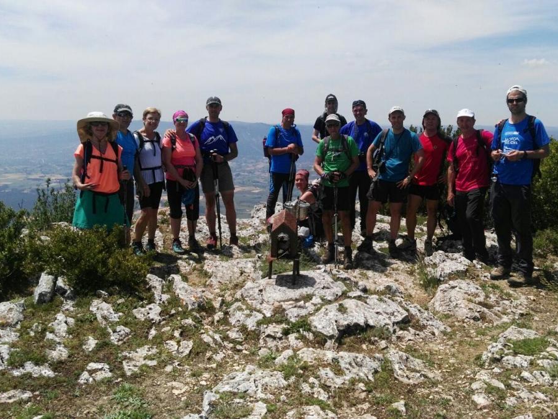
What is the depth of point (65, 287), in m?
5.707
